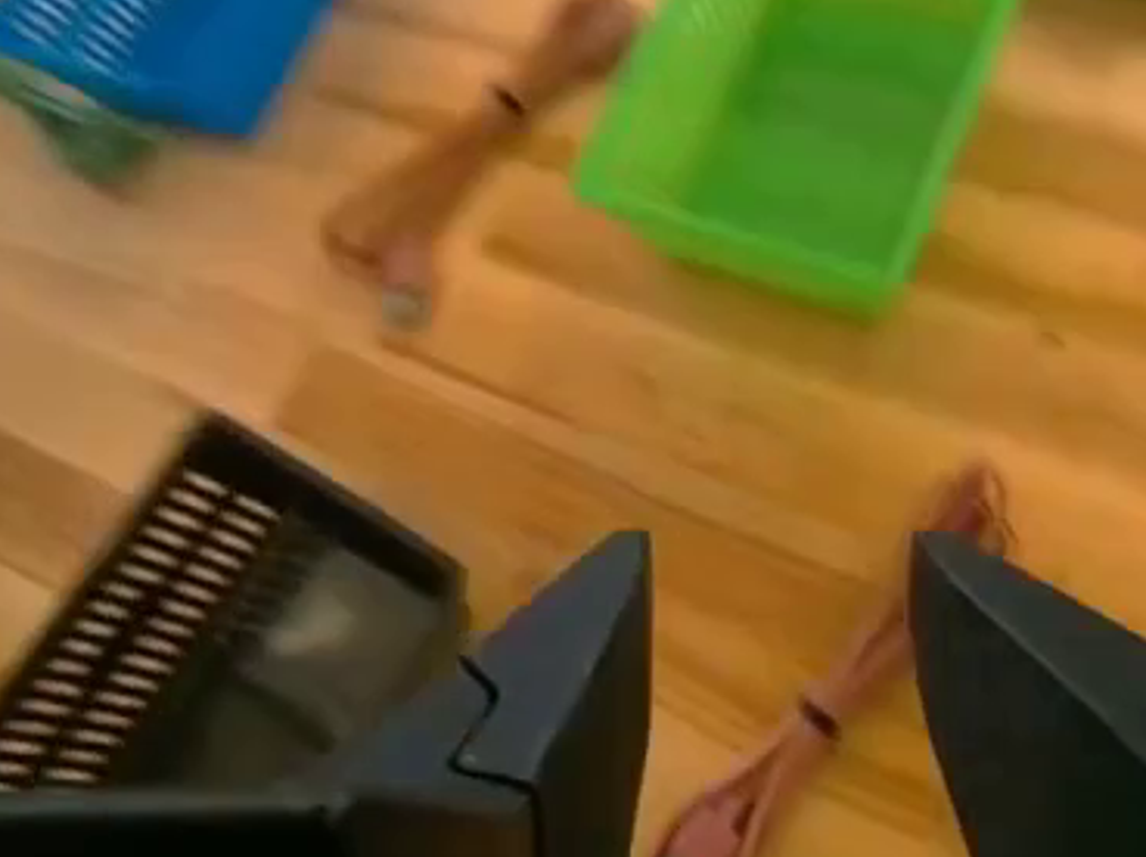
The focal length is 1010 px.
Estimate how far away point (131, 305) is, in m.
0.415
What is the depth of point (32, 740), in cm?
31.4
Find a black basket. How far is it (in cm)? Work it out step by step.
Location: (159, 693)
Opposite edges: (79, 588), (305, 753)
Apparent size = √((305 − 79)² + (753 − 588)²) = 280 px
Real size ≈ 9.0 cm
Depth = focal length × real size ÷ apparent size = 1010 × 9.0 ÷ 280 = 32.5 cm
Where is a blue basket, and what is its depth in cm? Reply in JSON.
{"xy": [159, 4], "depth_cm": 45.9}
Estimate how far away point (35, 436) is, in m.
0.401
